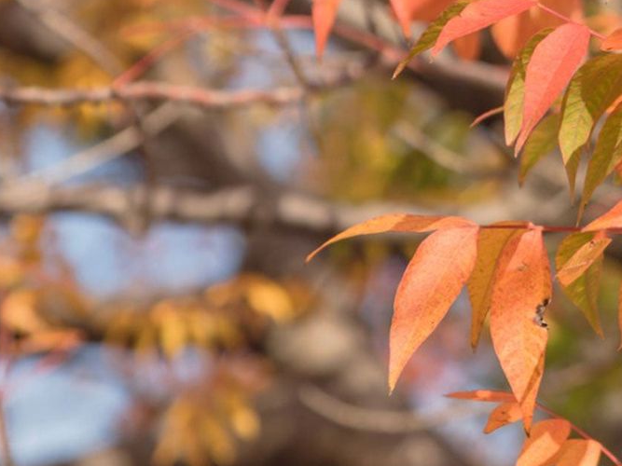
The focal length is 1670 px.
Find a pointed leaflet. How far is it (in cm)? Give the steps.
Pixel: (520, 318)
Edge pixels: (525, 232), (525, 425)
Span in the image = 425 - 232 = 193 px
Real span ≈ 6.7 cm
Distance = focal length × real span / span in the image = 1670 × 6.7 / 193 = 58.0 cm
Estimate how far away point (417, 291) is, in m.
0.577
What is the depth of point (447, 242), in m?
0.588
